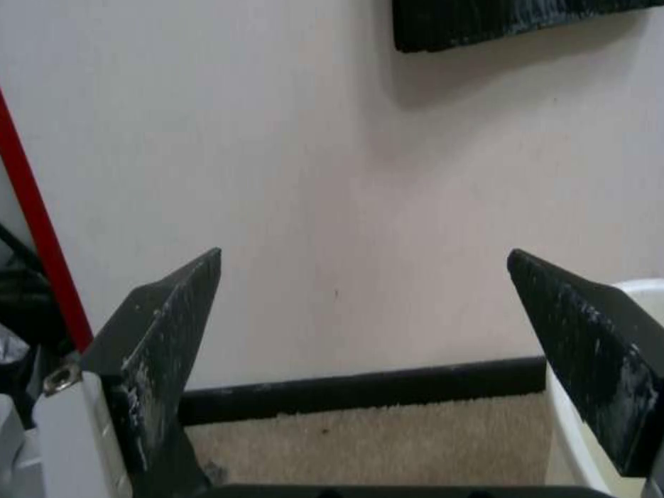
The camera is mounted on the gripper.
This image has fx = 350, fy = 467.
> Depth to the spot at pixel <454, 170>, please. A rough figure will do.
Estimated at 0.44 meters.
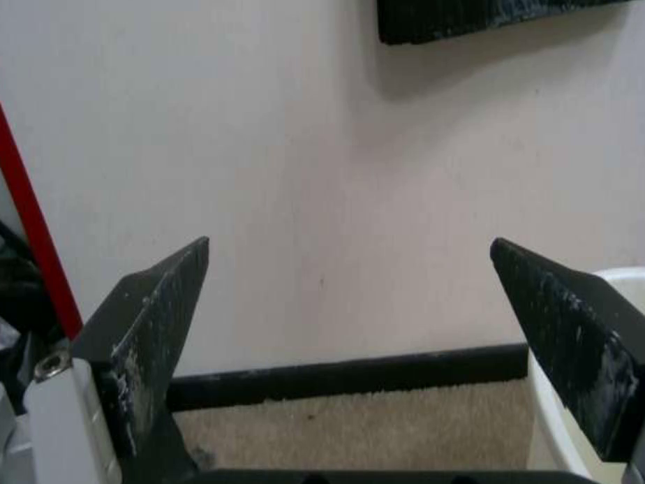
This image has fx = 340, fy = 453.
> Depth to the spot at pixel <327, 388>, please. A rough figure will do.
Estimated at 0.58 meters.
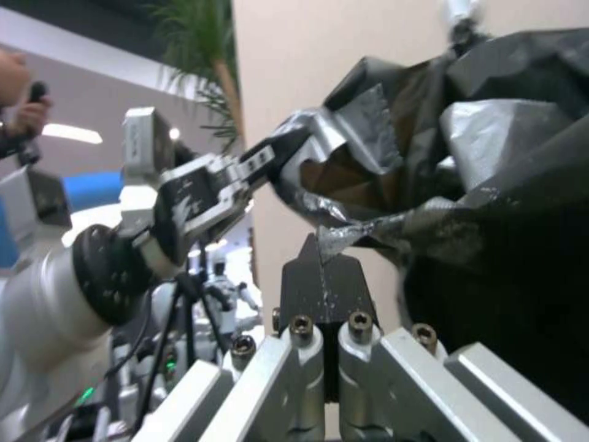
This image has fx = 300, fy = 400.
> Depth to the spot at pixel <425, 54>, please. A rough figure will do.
Estimated at 0.40 meters.
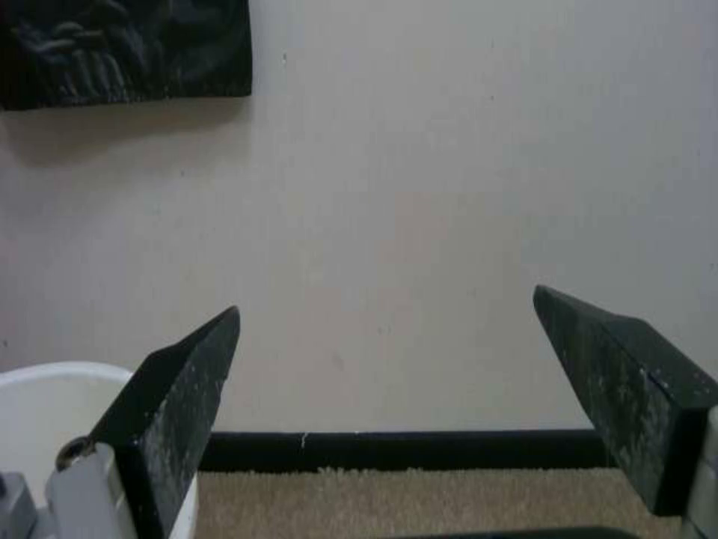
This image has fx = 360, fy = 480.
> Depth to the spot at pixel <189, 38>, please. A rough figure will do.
Estimated at 0.38 meters.
